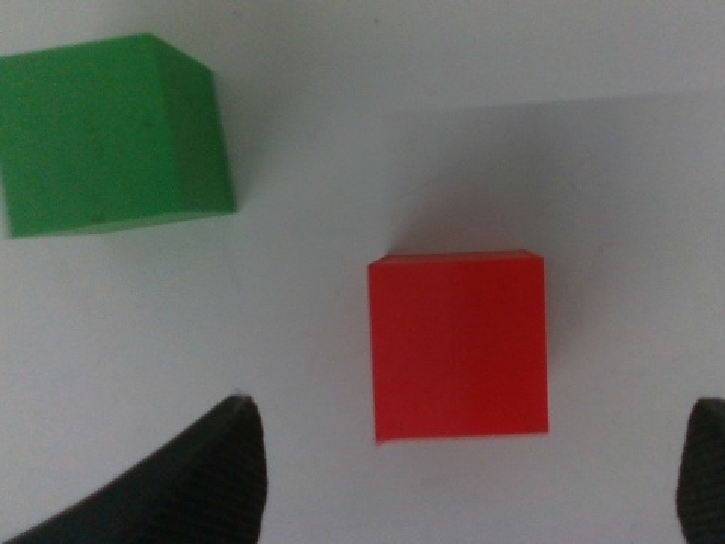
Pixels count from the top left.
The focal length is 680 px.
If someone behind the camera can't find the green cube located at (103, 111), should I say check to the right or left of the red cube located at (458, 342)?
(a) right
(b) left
b
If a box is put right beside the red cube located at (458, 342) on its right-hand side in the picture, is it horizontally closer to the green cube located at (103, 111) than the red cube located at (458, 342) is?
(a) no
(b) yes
a
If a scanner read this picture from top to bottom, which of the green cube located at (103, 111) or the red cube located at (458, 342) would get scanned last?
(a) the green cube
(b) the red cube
b
